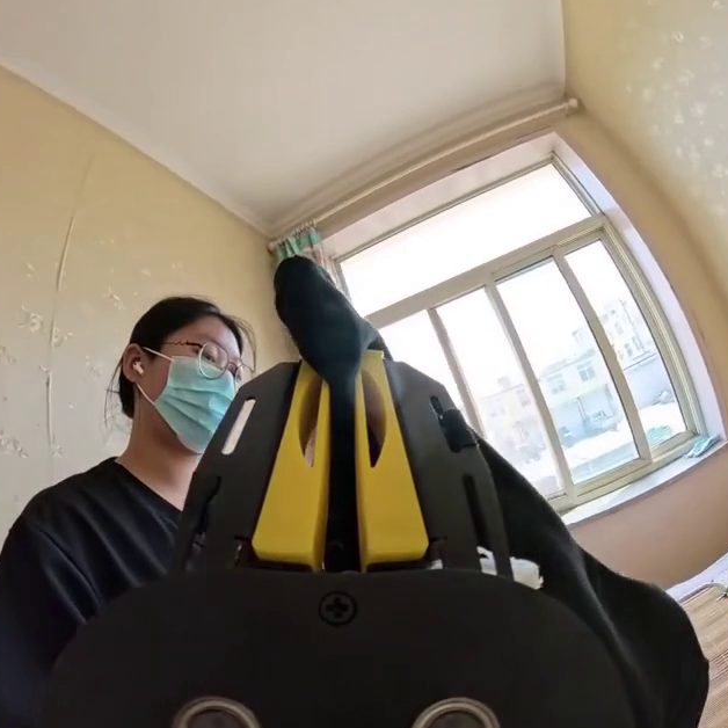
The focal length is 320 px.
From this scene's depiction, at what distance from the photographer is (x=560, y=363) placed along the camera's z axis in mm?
1648

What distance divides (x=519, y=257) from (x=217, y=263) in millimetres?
1769

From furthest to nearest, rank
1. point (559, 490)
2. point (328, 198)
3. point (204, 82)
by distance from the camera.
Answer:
1. point (328, 198)
2. point (559, 490)
3. point (204, 82)

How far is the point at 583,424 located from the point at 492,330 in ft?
2.448

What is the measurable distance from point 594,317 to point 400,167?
150.6 cm

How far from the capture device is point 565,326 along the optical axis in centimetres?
166.8

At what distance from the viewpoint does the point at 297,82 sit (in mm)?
1273

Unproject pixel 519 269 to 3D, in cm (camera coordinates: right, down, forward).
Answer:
(94.8, -55.9, 179.1)

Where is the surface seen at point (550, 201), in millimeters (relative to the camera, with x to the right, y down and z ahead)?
(1255, -1059, 1804)

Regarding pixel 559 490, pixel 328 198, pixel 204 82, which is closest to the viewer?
pixel 204 82

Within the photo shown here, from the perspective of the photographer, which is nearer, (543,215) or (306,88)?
(306,88)

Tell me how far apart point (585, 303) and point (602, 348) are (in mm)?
275

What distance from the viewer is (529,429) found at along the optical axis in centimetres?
165.1

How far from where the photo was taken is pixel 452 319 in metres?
1.931

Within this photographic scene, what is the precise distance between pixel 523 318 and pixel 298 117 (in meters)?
1.719

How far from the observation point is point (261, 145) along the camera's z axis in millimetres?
1565

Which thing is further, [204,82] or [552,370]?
[552,370]

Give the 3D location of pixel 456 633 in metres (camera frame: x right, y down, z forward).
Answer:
(0.016, 0.044, 0.041)

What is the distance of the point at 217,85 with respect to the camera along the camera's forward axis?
112.6 centimetres

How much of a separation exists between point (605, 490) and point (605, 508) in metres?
0.176

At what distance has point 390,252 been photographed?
2209 millimetres

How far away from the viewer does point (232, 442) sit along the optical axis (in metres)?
0.078
